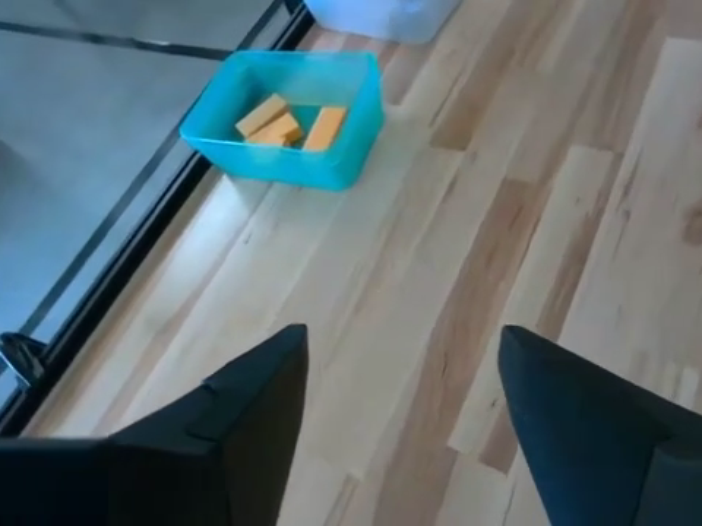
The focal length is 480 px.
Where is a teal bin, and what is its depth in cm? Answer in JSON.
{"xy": [318, 79], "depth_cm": 51.1}
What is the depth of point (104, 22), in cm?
276.0
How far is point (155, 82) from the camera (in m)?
2.282
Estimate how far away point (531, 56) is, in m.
0.478
